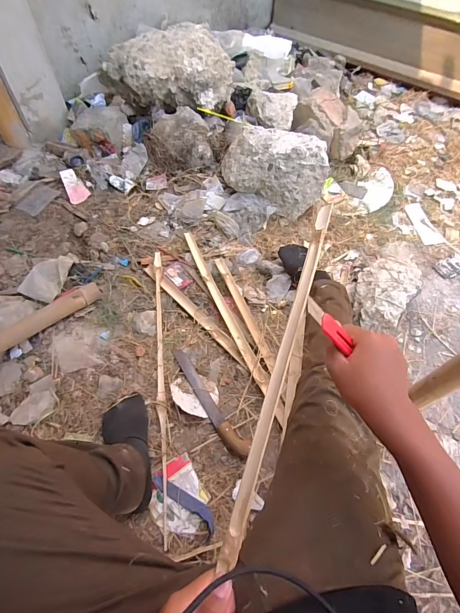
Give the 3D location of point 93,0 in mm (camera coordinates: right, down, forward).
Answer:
(-470, -1055, 1170)

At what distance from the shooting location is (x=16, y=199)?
109.2cm

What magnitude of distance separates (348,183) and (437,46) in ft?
2.60

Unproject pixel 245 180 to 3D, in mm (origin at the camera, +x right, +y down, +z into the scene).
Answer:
(51, -405, 1075)

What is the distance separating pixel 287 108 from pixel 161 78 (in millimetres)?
457

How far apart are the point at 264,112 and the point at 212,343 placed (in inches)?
35.65

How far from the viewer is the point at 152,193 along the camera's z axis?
1152 millimetres

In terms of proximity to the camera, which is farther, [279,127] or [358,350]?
[279,127]

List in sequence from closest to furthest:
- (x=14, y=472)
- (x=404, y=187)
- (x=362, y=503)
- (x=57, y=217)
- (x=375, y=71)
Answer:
(x=14, y=472)
(x=362, y=503)
(x=57, y=217)
(x=404, y=187)
(x=375, y=71)

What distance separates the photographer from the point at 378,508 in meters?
0.44

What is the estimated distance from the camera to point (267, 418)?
0.36 m

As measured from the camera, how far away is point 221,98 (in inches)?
47.63

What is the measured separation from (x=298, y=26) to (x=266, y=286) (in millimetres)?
1545

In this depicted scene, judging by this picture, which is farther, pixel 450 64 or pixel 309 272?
pixel 450 64

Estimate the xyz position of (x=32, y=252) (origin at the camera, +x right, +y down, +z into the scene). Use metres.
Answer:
(-0.601, -0.164, 1.020)

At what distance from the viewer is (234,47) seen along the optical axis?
1.47 m

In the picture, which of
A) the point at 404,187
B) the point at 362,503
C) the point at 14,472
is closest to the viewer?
the point at 14,472

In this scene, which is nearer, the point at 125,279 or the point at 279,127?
the point at 125,279

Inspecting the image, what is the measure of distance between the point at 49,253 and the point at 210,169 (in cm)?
60.4

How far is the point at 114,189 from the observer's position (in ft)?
3.80

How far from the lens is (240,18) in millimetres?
1643

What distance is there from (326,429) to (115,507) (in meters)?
0.36

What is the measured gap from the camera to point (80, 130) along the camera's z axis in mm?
1199
